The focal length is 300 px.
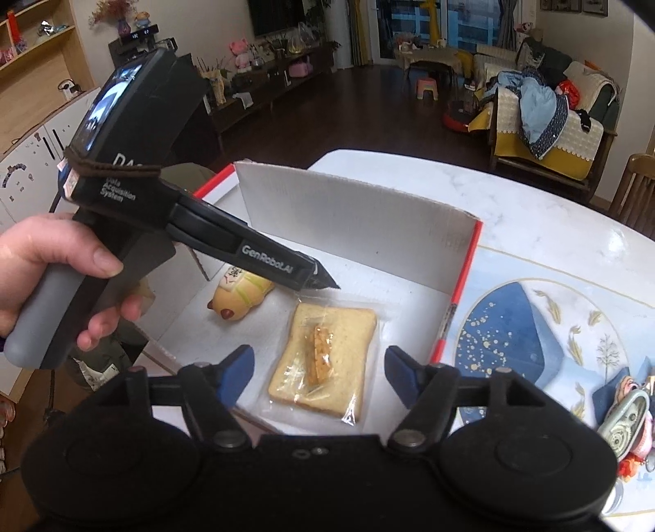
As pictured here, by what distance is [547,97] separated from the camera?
3.445ft

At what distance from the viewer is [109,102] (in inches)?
3.84

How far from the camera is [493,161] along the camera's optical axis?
157.0 cm

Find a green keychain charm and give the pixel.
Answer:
[626,426]

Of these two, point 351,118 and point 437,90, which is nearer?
point 351,118

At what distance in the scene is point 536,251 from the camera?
1.086 feet

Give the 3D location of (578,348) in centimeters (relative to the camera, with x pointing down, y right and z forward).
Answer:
(7.6, 28.4, 24.1)

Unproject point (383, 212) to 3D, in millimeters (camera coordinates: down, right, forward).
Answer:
(-64, 59, 280)

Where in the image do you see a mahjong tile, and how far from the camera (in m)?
(242, 293), 0.295 m

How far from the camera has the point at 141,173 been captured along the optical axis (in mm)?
113

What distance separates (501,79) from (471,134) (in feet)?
1.89

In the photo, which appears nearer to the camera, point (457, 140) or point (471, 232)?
point (471, 232)

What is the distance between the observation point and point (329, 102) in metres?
2.68

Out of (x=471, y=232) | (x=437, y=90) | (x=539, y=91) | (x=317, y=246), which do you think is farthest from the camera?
(x=437, y=90)

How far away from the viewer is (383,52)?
358.8 cm

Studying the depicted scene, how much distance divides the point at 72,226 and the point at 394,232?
26.4cm

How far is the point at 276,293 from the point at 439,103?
302.1cm

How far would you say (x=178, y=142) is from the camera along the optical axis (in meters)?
1.80

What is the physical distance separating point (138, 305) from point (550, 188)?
210.5 centimetres

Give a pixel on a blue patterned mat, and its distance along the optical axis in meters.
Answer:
[552, 327], 0.264 meters
